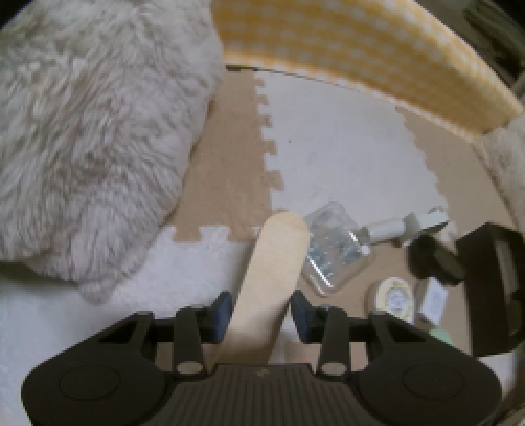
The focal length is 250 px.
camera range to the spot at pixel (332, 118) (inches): 12.3
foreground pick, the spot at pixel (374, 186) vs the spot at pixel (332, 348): spot at pixel (332, 348)
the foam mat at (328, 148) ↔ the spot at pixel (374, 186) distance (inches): 2.9
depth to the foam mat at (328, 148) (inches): 11.2
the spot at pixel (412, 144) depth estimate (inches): 13.5
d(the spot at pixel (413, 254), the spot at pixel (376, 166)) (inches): 5.1
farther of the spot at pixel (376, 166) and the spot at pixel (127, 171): spot at pixel (376, 166)
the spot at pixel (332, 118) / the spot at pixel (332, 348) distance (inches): 12.9
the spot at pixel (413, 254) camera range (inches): 9.5
